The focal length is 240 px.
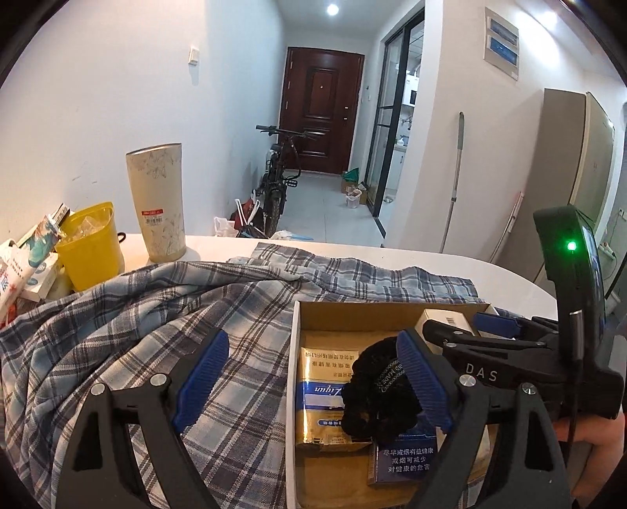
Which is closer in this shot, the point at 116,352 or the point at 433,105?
the point at 116,352

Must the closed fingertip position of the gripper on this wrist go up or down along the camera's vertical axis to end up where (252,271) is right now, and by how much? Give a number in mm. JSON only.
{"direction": "up", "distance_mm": 27}

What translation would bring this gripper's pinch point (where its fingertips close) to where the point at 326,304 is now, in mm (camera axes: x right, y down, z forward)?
(13, 3, 96)

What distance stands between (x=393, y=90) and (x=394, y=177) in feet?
3.198

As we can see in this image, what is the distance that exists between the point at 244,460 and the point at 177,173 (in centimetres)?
32.6

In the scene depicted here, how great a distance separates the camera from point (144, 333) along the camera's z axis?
18.0 cm

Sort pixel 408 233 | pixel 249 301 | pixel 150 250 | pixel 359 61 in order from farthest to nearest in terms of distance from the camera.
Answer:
pixel 359 61
pixel 408 233
pixel 150 250
pixel 249 301

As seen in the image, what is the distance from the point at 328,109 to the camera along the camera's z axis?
3255 mm

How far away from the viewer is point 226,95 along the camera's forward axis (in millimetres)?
1234

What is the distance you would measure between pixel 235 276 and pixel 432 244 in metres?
1.530

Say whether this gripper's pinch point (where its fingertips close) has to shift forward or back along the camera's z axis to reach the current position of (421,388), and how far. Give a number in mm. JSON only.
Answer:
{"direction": "back", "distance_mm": 52}

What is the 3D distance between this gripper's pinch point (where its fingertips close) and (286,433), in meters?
0.070

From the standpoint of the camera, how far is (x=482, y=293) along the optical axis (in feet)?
1.101

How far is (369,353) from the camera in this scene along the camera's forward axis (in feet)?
0.531

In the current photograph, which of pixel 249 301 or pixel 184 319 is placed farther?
pixel 249 301

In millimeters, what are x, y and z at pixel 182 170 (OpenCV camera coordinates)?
(-633, -456, 980)

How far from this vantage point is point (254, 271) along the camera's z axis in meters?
0.266

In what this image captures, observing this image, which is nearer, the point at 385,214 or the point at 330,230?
the point at 330,230

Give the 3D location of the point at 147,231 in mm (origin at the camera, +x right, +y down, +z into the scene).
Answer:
(-230, -45, 276)

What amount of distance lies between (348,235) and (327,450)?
2018 mm

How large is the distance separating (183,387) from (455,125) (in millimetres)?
1575

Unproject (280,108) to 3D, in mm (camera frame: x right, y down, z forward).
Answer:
(-513, -2476, 3225)

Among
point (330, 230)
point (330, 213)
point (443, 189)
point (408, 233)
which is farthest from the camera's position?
point (330, 213)

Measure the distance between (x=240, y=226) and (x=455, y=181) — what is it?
4.458 ft

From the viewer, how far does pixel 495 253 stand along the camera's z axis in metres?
1.473

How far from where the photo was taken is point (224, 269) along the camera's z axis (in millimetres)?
250

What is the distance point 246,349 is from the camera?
0.702 ft
